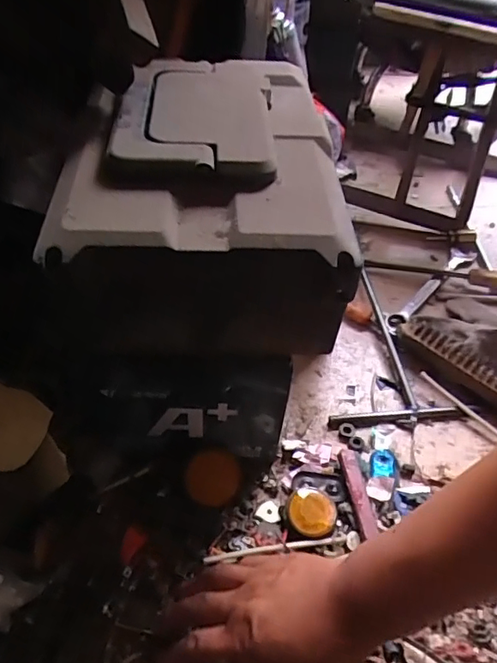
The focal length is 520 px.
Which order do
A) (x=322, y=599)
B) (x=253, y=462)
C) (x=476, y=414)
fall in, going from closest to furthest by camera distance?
(x=322, y=599), (x=253, y=462), (x=476, y=414)

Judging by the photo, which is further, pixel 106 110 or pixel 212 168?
pixel 106 110

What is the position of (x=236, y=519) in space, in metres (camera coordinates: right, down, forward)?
(-0.011, 0.174, 0.479)

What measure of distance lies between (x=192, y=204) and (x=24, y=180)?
215 mm

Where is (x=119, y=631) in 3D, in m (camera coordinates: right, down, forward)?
(-0.102, 0.238, 0.410)

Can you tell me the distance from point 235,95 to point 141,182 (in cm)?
13.6

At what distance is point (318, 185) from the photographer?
374mm

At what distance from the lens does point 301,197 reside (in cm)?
36.1

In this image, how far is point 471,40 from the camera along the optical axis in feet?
2.175

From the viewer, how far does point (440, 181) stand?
95.9 centimetres

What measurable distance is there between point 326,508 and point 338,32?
2.775 feet

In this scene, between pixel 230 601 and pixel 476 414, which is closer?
pixel 230 601

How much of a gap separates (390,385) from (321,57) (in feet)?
2.461

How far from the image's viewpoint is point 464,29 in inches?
24.93

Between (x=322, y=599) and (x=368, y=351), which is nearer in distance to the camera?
(x=322, y=599)

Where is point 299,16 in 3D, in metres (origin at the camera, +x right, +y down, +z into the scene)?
(0.084, -0.521, 0.857)

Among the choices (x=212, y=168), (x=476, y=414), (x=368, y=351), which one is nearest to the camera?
(x=212, y=168)

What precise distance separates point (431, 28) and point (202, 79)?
37.9 centimetres

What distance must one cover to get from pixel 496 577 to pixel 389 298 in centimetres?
48.2

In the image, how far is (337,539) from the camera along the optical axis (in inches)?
18.40

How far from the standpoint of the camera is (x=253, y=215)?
33.8 cm

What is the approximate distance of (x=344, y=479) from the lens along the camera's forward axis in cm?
51.2

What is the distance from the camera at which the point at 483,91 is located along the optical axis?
0.889 m
